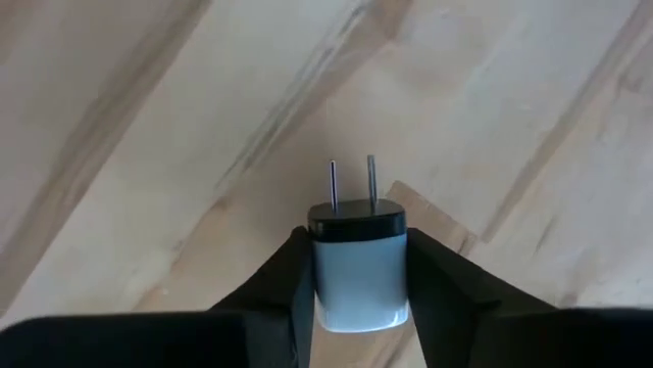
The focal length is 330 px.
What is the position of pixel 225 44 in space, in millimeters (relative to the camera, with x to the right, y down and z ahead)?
(-37, -48, 114)

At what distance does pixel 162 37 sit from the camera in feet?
0.368

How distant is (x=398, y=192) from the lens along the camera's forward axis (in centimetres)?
12.1

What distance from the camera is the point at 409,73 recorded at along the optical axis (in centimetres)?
11.9

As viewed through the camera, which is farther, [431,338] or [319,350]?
[319,350]

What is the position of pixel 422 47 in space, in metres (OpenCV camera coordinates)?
(0.032, -0.049, 0.118)

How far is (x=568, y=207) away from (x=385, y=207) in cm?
7.7

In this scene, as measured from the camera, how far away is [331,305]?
9.4cm

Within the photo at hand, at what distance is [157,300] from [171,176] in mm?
45

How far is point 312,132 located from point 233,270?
2.26 inches

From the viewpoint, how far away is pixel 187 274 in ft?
0.388

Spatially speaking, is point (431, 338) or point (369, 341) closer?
point (431, 338)

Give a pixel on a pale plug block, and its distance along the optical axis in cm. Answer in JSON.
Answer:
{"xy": [356, 268], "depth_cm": 9.2}

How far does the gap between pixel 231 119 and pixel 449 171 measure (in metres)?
0.081

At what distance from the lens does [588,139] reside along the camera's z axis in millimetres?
125

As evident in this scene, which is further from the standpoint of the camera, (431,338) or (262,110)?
(262,110)

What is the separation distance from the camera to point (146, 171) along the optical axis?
115 millimetres

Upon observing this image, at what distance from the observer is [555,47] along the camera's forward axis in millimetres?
121
